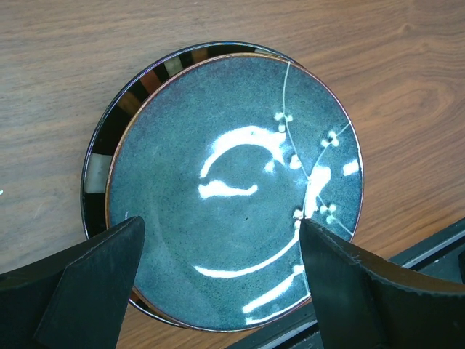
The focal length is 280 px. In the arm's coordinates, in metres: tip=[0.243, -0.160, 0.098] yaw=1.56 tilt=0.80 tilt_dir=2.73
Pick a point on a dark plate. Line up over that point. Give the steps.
Dark plate: at (241, 148)
Where the gripper would land: (191, 199)
Offset right in the picture ~ 0.041 m
Offset up in the picture ~ 0.037 m
Picture right, in the arm's axes = (cos(yaw), sin(yaw)) = (cos(1.56), sin(1.56)) = (0.011, 1.000)
Picture up, in the arm's axes = (-sin(yaw), cos(yaw)) = (-1.000, 0.011)
Move = offset right * picture right + offset up * picture up = 0.041 * (0.011, 1.000) + 0.037 * (-1.000, 0.011) = (-0.037, 0.041) m
Goal = tip + move = (0.243, -0.160) + (-0.037, 0.041) = (0.206, -0.119) m
Distance to move = sqrt((-0.037)**2 + 0.041**2) = 0.055 m
Lined up to begin with (within 0.02 m)? 0.055 >= 0.02, so no
